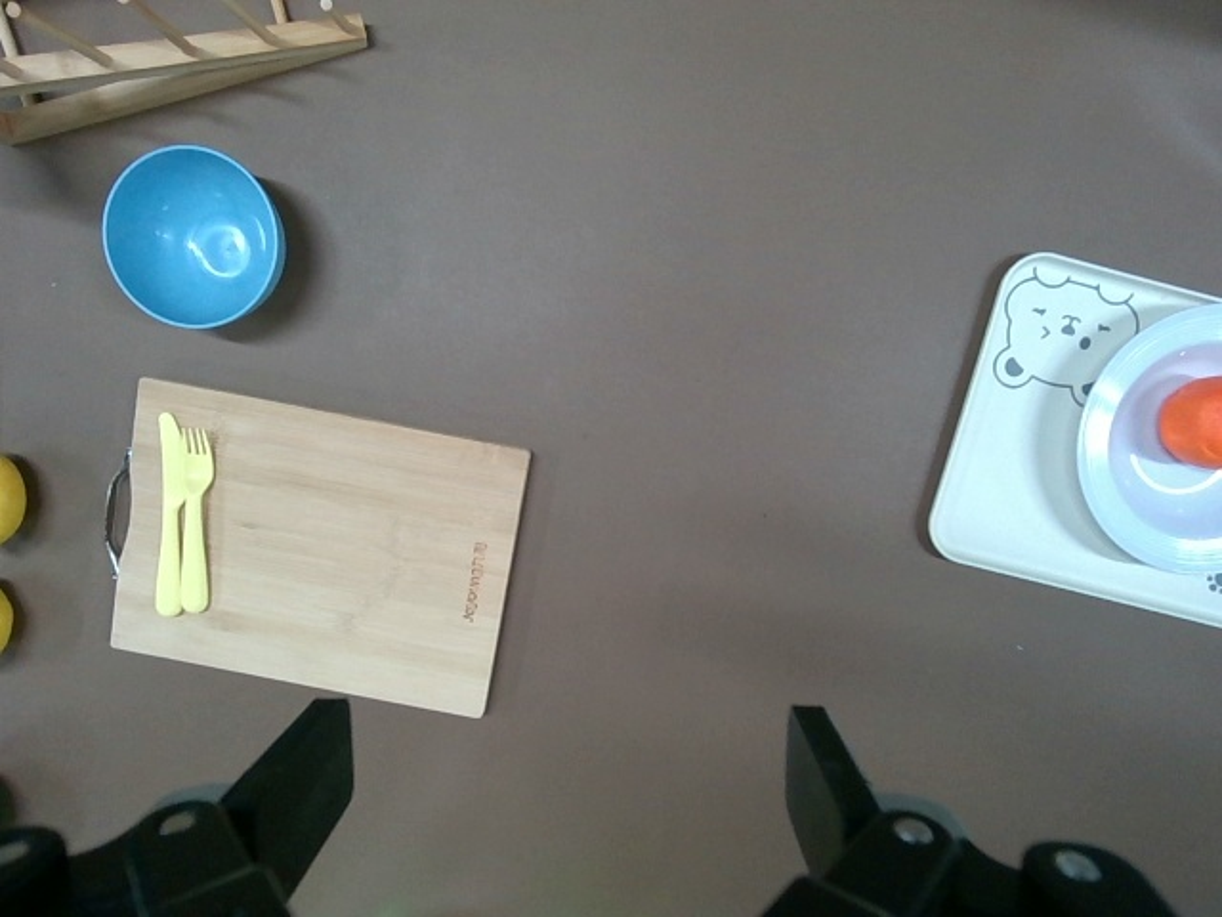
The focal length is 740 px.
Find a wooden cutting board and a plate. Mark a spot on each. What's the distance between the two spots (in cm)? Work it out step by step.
Wooden cutting board: at (363, 535), depth: about 62.3 cm
Plate: at (1156, 505), depth: about 63.0 cm
Offset in the image plane: about 67.7 cm
Depth offset = 63.0 - 62.3 = 0.7 cm
Distance = sqrt(offset in the image plane^2 + depth offset^2) = sqrt(67.7^2 + 0.7^2) = 67.7 cm
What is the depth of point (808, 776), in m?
0.133
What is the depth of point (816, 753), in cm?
12.9
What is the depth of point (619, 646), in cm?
64.8
